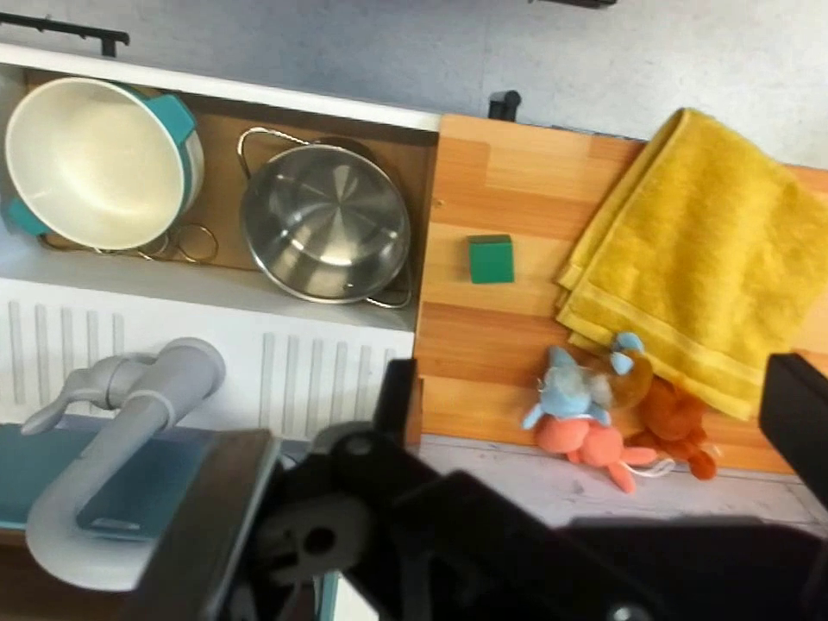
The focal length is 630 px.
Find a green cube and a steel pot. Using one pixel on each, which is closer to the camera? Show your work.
Green cube: pixel (492, 260), depth ≈ 45.2 cm
Steel pot: pixel (326, 220), depth ≈ 51.3 cm
Compare the depths: 45.2 < 51.3
Answer: green cube
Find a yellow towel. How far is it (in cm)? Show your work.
Position in the image: (706, 259)
Edges: (647, 359), (768, 157)
Apparent size = √((768 − 647)² + (359 − 157)²) = 235 px
True size ≈ 16.6 cm
Distance from the camera = focal length × true size ÷ apparent size = 630 × 16.6 ÷ 235 = 44.5 cm
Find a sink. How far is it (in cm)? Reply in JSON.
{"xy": [7, 478], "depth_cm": 36.9}
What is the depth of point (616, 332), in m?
0.472
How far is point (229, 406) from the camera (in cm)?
49.2
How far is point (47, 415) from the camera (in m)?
0.415
